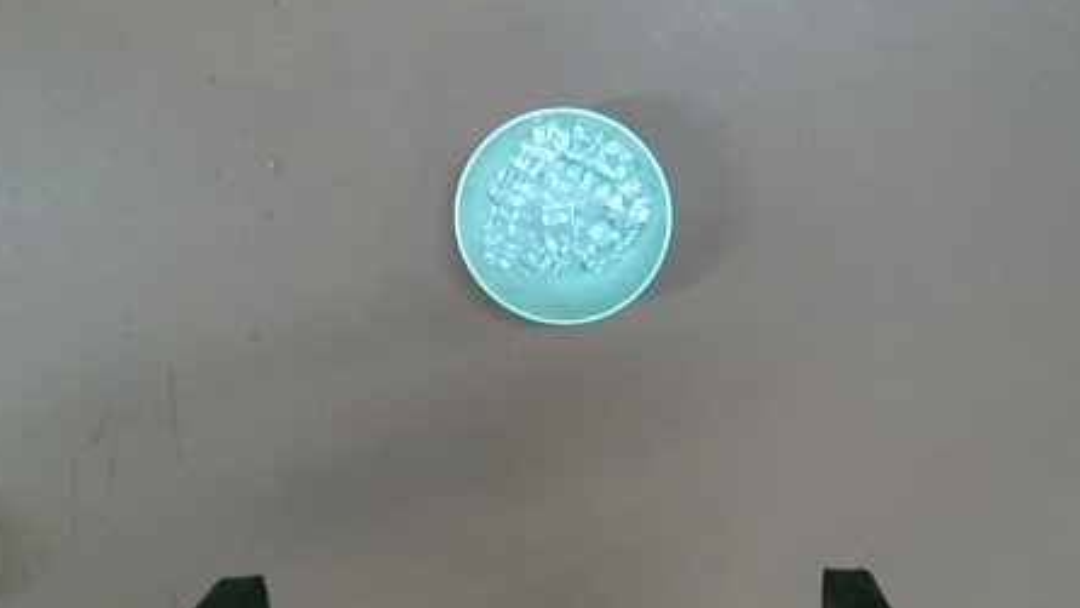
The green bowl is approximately 135 millimeters in width.
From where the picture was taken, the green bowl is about 604 millimeters away.
